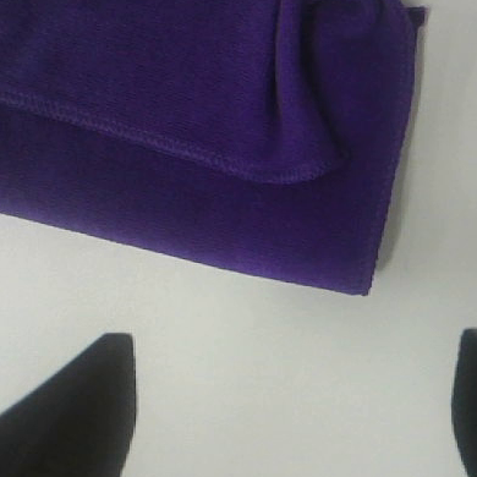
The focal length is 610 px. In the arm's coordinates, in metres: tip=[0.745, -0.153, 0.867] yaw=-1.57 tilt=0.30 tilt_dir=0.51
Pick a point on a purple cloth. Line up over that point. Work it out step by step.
Purple cloth: at (198, 103)
Spot straight below the gripper: (329, 270)
Gap right in the picture ~ -0.047 m
Gap up in the picture ~ 0.060 m
Picture right, in the arm's axes = (cos(yaw), sin(yaw)) = (cos(-1.57), sin(-1.57)) = (0.001, -1.000)
Picture up, in the arm's axes = (-sin(yaw), cos(yaw)) = (1.000, 0.001)
Move = gap right * picture right + gap up * picture up = -0.047 * (0.001, -1.000) + 0.060 * (1.000, 0.001) = (0.060, 0.047) m
New position = tip + move = (0.745, -0.153) + (0.060, 0.047) = (0.805, -0.106) m
Length of the move = sqrt(0.060**2 + 0.047**2) = 0.076 m
Lined up before moving (within 0.02 m)? 0.076 >= 0.02, so no
